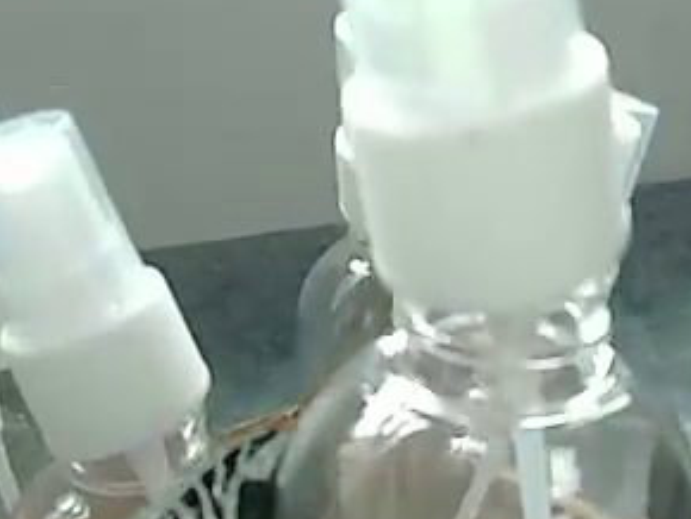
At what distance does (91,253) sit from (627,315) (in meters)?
0.283

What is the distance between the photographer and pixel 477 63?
0.244 ft

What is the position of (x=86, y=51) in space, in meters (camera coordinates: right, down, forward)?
(-0.091, -0.074, 0.395)

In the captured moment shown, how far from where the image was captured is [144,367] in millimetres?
143

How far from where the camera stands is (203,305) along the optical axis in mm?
394

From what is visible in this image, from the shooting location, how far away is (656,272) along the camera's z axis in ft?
1.360

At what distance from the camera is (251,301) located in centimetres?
39.5

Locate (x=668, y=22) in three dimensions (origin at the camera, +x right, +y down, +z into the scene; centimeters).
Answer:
(14.2, -10.5, 46.0)

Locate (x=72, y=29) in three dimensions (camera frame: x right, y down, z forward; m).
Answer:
(-0.095, -0.081, 0.390)

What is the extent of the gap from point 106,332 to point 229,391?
0.684 ft

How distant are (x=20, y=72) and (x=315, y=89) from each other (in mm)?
107

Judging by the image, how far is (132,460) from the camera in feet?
0.486

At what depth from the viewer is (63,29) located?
0.389 meters

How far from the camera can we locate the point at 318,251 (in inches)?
16.98

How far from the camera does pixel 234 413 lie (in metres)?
0.335
